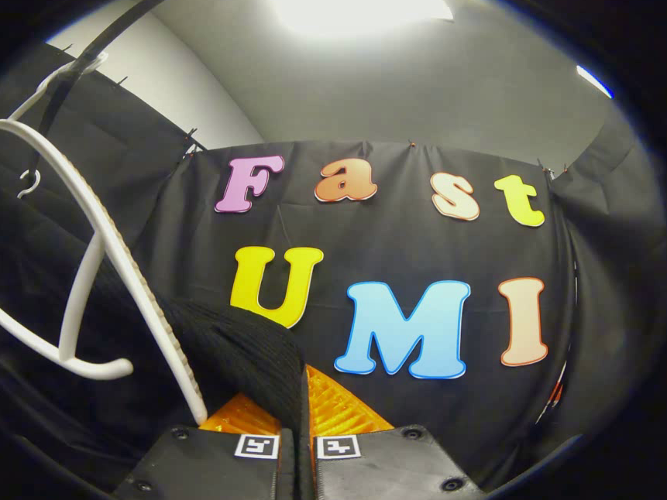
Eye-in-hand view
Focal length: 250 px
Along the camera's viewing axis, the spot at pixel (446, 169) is 3 feet out.
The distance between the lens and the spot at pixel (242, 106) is 7 feet.
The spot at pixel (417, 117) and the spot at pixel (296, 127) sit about 4 feet from each other.
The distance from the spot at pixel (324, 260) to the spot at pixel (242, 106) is 8 feet.
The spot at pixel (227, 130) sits 7 feet from the camera.
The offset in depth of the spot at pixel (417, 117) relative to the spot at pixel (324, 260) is 4 feet.
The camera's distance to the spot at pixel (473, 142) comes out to 7 feet.
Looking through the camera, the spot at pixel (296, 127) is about 8 feet away.
